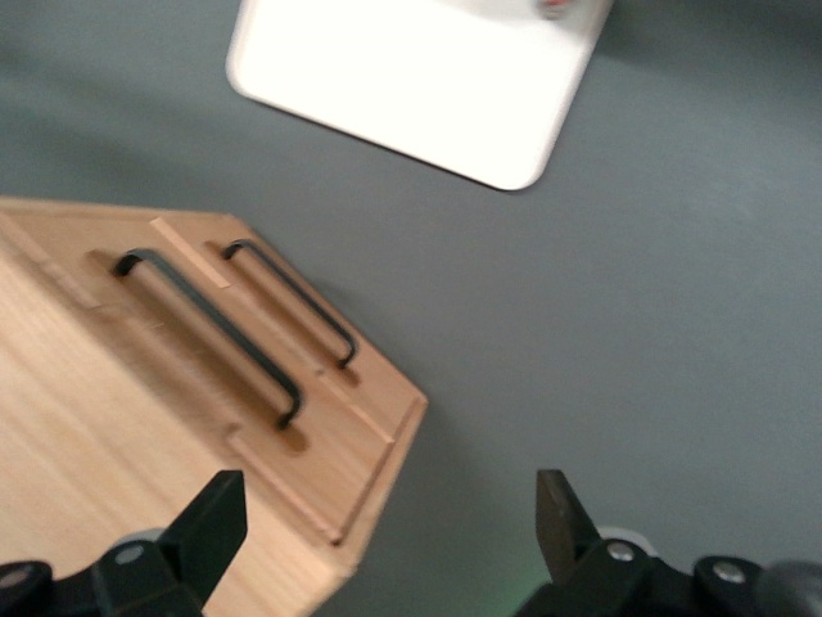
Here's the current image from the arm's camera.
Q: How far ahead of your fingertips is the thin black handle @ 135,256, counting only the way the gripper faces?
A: 20.5 centimetres
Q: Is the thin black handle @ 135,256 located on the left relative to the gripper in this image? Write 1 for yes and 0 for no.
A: 1
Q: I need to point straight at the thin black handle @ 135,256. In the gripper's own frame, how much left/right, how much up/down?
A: left: 19.2 centimetres, up: 6.5 centimetres
